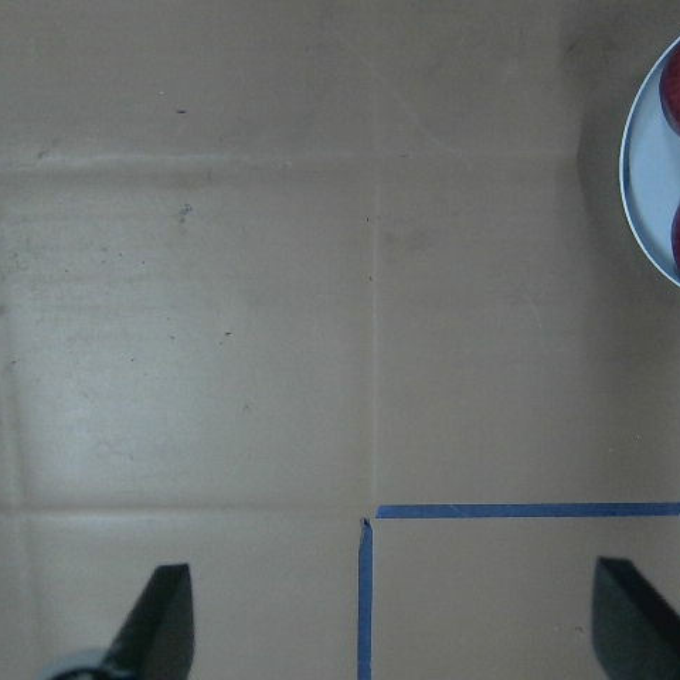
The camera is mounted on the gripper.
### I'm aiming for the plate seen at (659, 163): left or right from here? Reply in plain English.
Pretty sure it's right.

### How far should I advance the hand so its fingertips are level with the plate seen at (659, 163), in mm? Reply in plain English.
About 261 mm.

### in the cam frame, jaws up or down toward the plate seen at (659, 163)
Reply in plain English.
Nudge it up.

